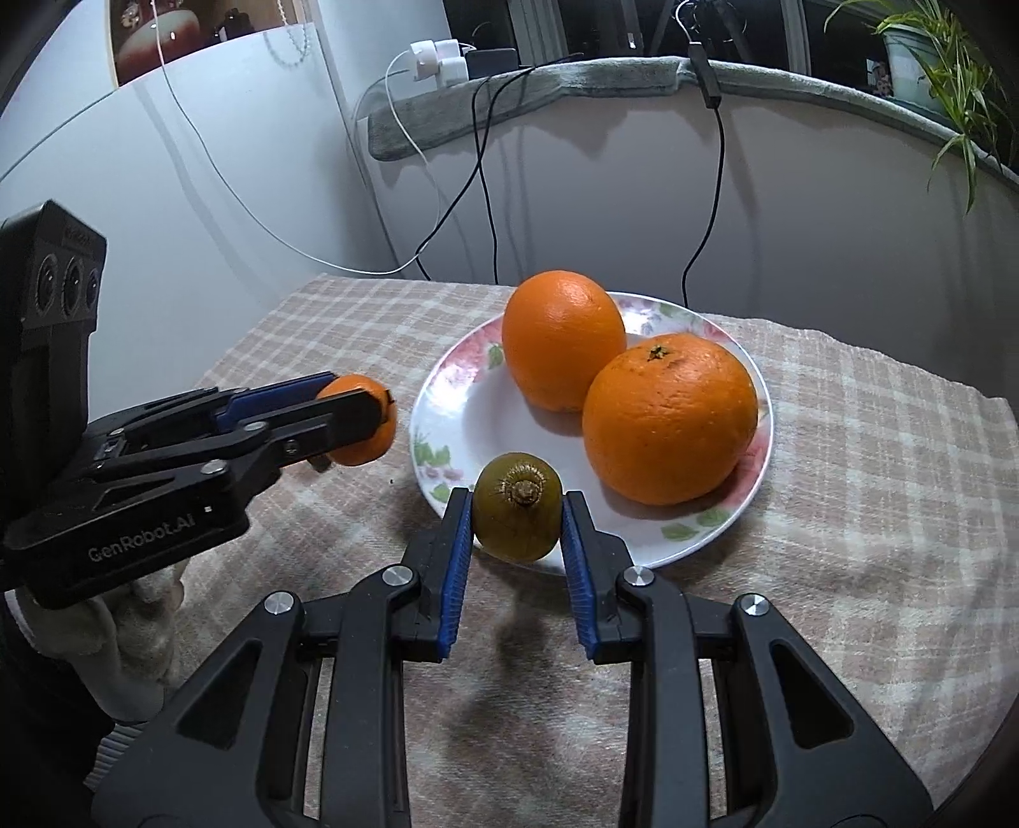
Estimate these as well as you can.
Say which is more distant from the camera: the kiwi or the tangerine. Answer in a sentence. Between the kiwi and the tangerine, the one lying at greater depth is the tangerine.
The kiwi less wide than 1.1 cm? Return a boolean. false
